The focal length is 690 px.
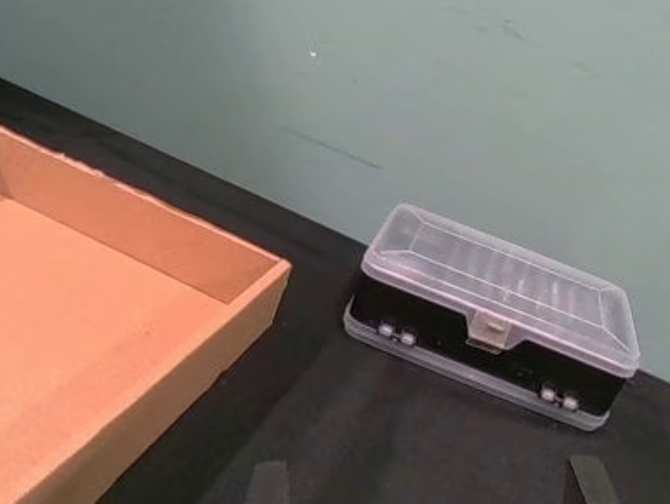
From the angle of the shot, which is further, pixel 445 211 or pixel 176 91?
pixel 176 91

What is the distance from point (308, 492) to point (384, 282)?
0.397 ft

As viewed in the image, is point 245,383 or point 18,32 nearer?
point 245,383

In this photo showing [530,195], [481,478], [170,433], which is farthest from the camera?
[530,195]

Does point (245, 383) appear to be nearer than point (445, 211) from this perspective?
Yes

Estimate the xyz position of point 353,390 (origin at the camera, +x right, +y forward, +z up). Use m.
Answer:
(0.010, 0.345, -0.070)

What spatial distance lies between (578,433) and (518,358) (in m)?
0.055

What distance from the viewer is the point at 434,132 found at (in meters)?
0.709

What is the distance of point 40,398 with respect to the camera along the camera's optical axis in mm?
283

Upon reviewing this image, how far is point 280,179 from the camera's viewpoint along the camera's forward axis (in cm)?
80.4

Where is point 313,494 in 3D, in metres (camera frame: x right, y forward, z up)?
(-0.009, 0.281, -0.099)

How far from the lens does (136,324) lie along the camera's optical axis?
339 millimetres

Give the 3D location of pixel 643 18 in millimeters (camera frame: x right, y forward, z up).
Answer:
(276, 593, 209)

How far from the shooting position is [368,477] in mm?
297

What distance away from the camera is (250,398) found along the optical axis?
319mm

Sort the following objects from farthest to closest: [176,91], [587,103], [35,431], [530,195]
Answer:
1. [176,91]
2. [530,195]
3. [587,103]
4. [35,431]

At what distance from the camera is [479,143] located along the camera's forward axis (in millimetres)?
694

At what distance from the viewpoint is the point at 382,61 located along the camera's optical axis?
0.703 metres

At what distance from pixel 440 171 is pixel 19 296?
1.577 feet

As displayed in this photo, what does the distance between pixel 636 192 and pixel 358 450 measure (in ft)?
1.532

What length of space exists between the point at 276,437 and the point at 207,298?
101 mm

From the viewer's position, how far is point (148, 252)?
1.252 ft

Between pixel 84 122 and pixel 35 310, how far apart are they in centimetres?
22.9
